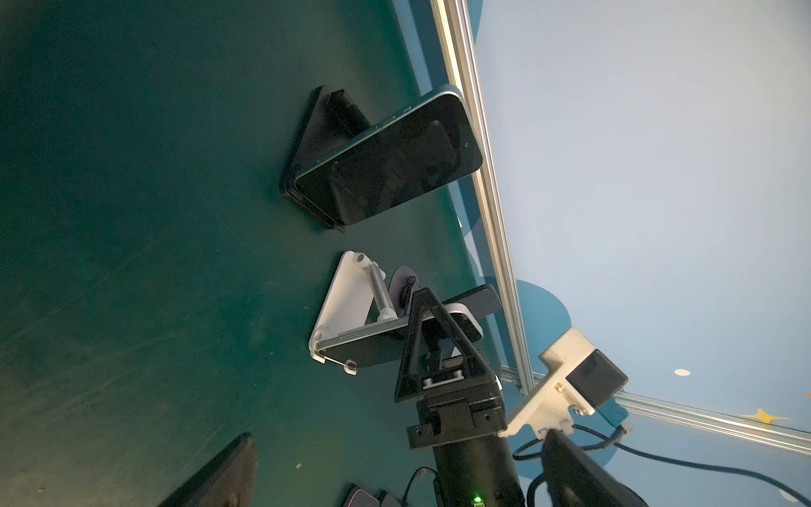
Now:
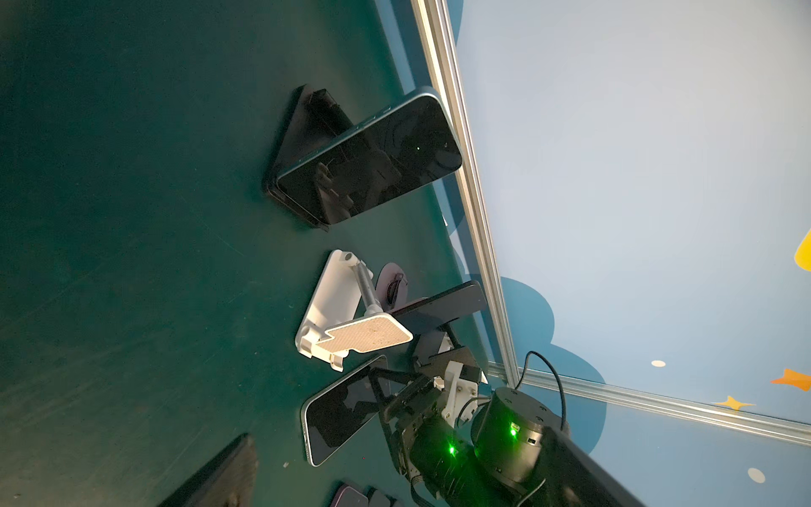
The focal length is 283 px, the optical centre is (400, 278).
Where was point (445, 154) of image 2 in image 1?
[465, 154]
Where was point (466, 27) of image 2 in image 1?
[484, 25]
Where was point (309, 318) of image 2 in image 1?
[323, 320]
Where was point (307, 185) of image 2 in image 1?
[324, 186]
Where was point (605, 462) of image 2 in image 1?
[624, 474]
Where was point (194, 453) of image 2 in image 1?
[210, 452]
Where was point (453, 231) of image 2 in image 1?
[467, 232]
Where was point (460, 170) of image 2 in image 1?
[477, 171]
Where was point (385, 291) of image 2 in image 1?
[398, 294]
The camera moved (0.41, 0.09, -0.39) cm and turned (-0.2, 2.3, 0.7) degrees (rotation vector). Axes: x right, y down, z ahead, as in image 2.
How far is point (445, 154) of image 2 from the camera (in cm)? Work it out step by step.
In image 1: (465, 154)
Lens distortion: small, but non-square pixels can throw off triangulation
Estimated depth ≈ 21.5 cm
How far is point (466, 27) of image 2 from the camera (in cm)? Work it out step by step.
In image 1: (484, 25)
Lens distortion: small, but non-square pixels can throw off triangulation
Estimated depth ≈ 35.5 cm
